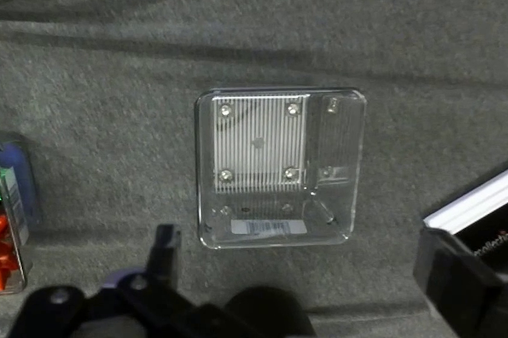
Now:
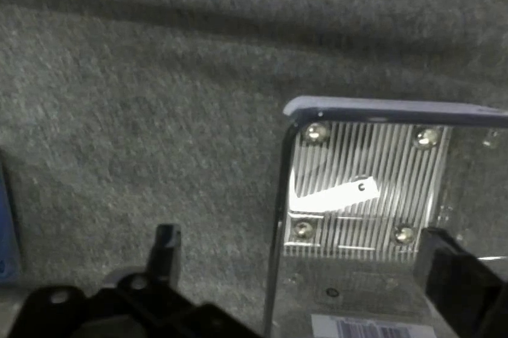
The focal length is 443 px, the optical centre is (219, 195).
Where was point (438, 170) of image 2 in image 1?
[304, 129]
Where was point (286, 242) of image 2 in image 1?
[216, 185]
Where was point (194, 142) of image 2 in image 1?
[150, 123]
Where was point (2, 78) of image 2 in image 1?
[23, 90]
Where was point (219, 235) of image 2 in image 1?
[172, 184]
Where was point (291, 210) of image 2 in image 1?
[216, 163]
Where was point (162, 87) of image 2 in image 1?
[127, 89]
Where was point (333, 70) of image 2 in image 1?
[230, 71]
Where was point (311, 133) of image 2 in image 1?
[223, 111]
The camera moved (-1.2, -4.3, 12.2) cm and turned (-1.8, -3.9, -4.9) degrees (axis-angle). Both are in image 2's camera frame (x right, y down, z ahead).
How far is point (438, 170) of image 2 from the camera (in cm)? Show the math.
Same point in image 1: (304, 129)
Lens distortion: small
With the camera's turn undone = (304, 129) rotated by (1.8, 3.9, 4.9) degrees = (342, 123)
Parallax in x = 342 - 438 = -96 px
Pixels from centre = 342 - 219 = 123 px
Depth = (focal length * move right - pixels from centre * move ahead) / parallax = (443 * (-1.2) - 123 * 12.2) / (-96) = (-531.6 - 1500.6) / (-96) = -2032.2 / (-96) = 21.2 cm
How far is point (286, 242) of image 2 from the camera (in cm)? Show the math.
Same point in image 1: (216, 185)
Lens distortion: small
With the camera's turn undone = (216, 185) rotated by (1.8, 3.9, 4.9) degrees = (248, 172)
Parallax in y = 172 - 242 = -70 px
Pixels from centre = 172 - 195 = -23 px
Depth = (focal length * move down - pixels from centre * move ahead) / parallax = (443 * (-4.3) - (-23) * 12.2) / (-70) = (-1904.9 - (-280.6)) / (-70) = -1624.3 / (-70) = 23.2 cm
